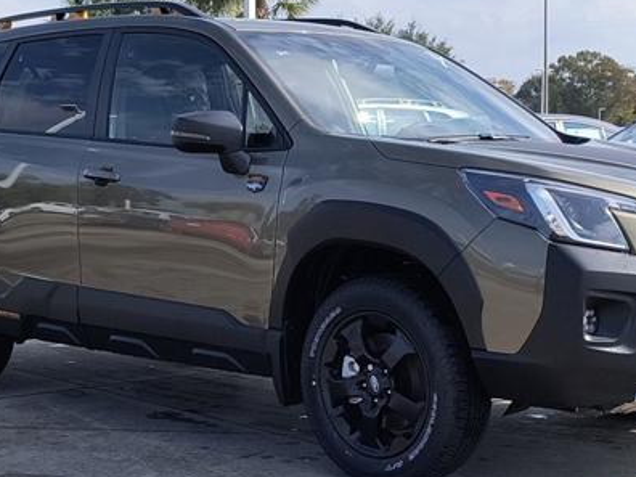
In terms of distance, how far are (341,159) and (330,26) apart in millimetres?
1430

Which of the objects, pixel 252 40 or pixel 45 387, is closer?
pixel 252 40

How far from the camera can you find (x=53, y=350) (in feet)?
26.7

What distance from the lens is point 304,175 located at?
492 centimetres

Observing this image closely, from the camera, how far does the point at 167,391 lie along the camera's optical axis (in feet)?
22.4

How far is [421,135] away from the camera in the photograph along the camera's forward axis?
5.15m

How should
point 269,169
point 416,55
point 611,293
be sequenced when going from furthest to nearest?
point 416,55 > point 269,169 > point 611,293

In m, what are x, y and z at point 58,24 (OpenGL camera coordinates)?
(-1.32, 1.09, -6.28)

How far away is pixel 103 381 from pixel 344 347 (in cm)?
264

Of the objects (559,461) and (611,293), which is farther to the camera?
(559,461)

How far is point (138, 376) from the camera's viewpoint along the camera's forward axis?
7.26 m

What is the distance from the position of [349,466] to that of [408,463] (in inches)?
11.7

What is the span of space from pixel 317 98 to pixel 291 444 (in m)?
1.56

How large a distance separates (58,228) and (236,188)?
45.8 inches

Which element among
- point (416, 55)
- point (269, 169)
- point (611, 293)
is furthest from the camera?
point (416, 55)

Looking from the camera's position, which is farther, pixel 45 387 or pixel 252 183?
pixel 45 387

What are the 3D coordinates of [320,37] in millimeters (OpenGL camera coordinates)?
(11, 932, -5711)

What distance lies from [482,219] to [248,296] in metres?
1.16

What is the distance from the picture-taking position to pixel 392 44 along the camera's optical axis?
19.7 feet

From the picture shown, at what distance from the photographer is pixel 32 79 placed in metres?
6.31

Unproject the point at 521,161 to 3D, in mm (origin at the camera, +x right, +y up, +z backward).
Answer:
(738, 280, -4466)

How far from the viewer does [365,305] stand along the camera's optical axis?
472 cm

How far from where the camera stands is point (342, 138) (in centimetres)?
489
